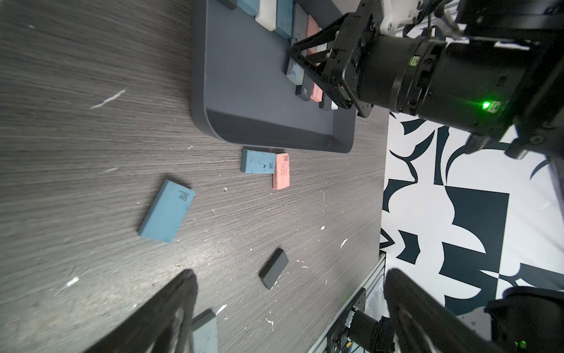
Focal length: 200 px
Is the strip of image to the left of the small light-blue eraser near (171, 204) wider than the strip to its right?
No
If the image were rotated 90 degrees counterclockwise, would the small light-blue eraser near (171, 204) be above or below the black eraser near (269, 275)?
Below
Does `assert z(the small light-blue eraser near (171, 204)) <= z(the black eraser near (269, 275))` pass, with z the distance along the camera's optical axis?
Yes
With y growing downward, would a filter keeping objects whose y is greater than the y of the pink eraser near (280, 178) keep the black eraser near (269, 275)?
Yes
